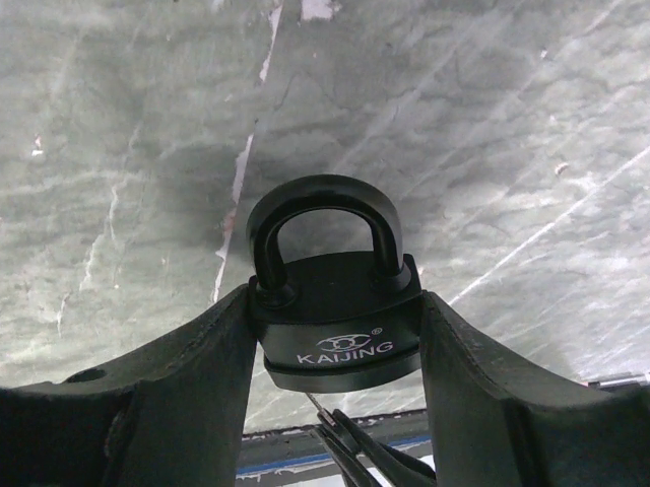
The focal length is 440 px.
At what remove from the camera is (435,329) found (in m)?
0.113

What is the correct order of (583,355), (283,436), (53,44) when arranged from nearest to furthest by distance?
(53,44) < (283,436) < (583,355)

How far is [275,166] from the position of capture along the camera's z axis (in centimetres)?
13.1

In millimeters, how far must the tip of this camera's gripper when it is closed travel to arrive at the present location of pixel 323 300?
19

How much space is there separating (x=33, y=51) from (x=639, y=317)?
0.365 m

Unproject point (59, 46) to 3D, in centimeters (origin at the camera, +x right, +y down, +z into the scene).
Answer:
(-5.5, -4.1, 9.5)

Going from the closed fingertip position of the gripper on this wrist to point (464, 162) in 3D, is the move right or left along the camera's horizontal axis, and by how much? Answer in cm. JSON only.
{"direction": "right", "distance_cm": 4.2}

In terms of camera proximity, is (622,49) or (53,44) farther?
(622,49)

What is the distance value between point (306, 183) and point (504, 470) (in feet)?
0.248

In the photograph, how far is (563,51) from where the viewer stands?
0.396 ft

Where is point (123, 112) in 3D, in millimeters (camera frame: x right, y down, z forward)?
(-48, -32, 109)

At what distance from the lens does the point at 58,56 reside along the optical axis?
0.097 metres

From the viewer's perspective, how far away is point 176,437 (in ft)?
0.261

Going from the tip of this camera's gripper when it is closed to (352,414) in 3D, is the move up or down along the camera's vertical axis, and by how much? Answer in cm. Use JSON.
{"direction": "down", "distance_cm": 10.1}

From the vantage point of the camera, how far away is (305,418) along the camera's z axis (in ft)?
0.937

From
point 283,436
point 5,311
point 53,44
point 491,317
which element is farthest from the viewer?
point 283,436

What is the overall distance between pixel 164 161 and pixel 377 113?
2.36 inches

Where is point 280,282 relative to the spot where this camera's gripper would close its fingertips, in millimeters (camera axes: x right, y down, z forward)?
(-18, -7, -20)

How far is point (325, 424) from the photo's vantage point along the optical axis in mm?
216

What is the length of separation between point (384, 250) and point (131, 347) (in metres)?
0.118

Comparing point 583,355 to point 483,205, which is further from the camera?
point 583,355

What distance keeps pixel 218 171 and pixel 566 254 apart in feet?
0.562

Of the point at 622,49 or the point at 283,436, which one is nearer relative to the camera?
the point at 622,49

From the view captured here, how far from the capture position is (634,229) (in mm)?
205

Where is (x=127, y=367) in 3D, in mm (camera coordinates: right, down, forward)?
(-36, 23, 84)

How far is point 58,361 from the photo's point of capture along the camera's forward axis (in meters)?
0.178
